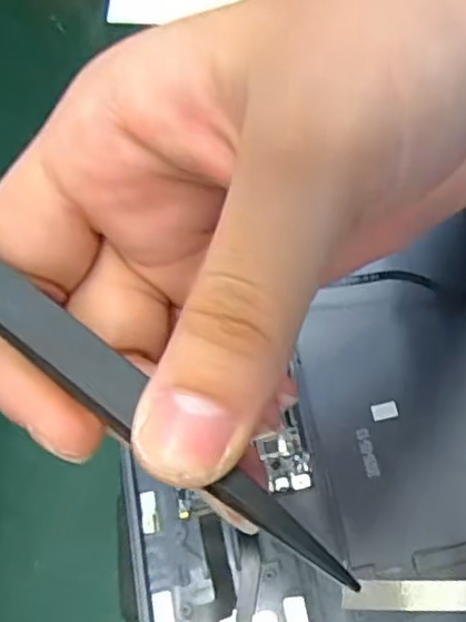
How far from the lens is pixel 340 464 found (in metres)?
0.216

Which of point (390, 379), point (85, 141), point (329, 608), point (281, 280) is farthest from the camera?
point (390, 379)

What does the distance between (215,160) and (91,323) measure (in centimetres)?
4.3

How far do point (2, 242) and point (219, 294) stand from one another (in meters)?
0.050

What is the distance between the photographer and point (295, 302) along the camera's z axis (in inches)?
4.31

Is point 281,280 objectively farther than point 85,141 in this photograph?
No

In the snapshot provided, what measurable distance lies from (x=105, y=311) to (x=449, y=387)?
0.133 metres

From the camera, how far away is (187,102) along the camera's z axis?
0.125m

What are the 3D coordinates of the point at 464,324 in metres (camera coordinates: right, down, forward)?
(0.085, 0.005, 0.234)

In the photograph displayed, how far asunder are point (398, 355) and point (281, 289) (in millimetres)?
134

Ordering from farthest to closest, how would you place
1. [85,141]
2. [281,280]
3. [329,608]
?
[329,608] > [85,141] > [281,280]

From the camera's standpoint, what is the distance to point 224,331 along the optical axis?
110mm

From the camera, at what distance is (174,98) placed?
125mm

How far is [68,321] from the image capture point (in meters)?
0.129

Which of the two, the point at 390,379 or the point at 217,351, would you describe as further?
the point at 390,379

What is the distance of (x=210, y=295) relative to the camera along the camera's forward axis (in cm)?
11.1

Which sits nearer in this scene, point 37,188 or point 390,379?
point 37,188

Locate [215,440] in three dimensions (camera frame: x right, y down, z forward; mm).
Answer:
(-2, 21, 111)

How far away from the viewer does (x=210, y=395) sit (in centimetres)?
11.1

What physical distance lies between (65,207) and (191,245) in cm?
2.7

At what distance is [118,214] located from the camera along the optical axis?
13.7 cm

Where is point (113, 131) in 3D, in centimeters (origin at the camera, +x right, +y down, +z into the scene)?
(-2.1, -3.2, 12.9)
